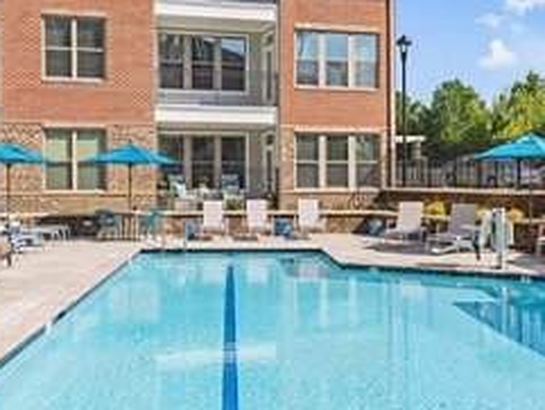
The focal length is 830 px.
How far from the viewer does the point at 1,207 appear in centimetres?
2197

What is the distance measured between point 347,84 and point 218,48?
409cm

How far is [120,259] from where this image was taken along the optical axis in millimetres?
17163

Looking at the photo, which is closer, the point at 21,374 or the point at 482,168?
the point at 21,374

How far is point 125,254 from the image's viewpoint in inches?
712

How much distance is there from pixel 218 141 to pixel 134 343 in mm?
15893

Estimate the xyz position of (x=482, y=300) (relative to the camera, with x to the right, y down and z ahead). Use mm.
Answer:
(3403, 1531, 13985)

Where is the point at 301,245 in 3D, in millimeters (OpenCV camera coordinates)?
(697, 985, 20732)

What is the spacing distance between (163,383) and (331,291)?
6651mm

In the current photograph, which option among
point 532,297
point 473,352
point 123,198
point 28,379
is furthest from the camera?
point 123,198

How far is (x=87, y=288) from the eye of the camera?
1303 cm

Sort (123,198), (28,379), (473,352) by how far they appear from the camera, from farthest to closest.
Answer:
(123,198) → (473,352) → (28,379)

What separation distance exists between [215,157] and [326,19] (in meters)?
5.38

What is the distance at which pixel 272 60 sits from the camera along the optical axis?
24841 millimetres

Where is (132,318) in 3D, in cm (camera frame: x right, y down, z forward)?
(-205, 164, 1210)

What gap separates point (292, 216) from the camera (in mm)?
24090

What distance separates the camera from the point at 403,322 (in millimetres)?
12040

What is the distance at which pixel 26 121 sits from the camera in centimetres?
2176

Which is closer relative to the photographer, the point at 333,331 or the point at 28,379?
the point at 28,379

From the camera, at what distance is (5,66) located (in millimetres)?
21537

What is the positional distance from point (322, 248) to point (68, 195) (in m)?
7.16

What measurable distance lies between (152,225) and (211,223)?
5.36ft
